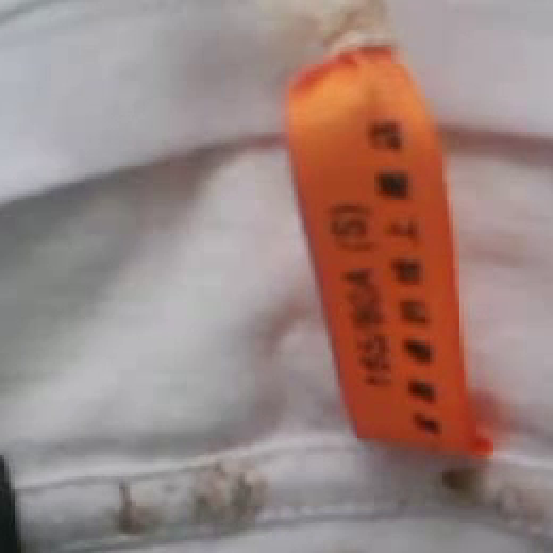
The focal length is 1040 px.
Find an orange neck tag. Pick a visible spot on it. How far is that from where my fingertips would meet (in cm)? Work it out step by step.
Where the fingertips would meet: at (435, 534), depth ≈ 12.0 cm
Orange neck tag: at (379, 252), depth ≈ 9.6 cm
Ahead = object depth - fingertip depth = 9.6 - 12.0 = -2.4 cm
Right of the fingertips ≈ -0.5 cm
Down from the fingertips ≈ -3.2 cm
Total distance = sqrt(ahead^2 + right^2 + down^2) = sqrt((-2.4)^2 + (-0.5)^2 + (-3.2)^2) = 4.0 cm
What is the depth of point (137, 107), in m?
0.110
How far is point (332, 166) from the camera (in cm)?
9.1
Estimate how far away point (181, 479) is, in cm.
12.2
